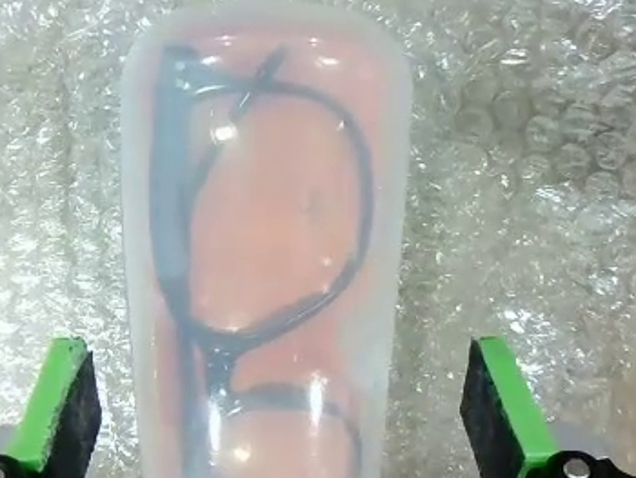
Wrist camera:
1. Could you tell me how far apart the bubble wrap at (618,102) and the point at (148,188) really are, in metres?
Roughly 0.112 metres in a straight line.
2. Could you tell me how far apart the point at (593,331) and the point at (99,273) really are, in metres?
Roughly 0.133 metres in a straight line.
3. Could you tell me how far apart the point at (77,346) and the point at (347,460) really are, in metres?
Roughly 0.080 metres in a straight line.
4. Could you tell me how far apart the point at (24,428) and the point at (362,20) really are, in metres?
Roughly 0.108 metres in a straight line.
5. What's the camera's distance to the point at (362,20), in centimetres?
Maybe 13.9 centimetres.
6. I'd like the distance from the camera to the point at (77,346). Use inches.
Somewhere near 5.1 inches.
